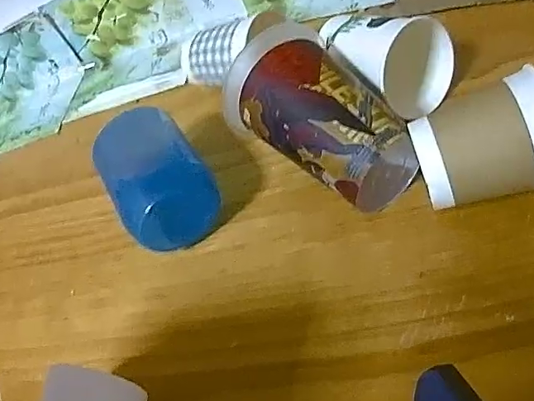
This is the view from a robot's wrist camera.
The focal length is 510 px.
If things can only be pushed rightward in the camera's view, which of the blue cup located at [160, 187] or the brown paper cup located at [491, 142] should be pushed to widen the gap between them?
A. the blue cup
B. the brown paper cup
B

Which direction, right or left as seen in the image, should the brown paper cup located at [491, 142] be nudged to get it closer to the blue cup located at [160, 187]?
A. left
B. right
A

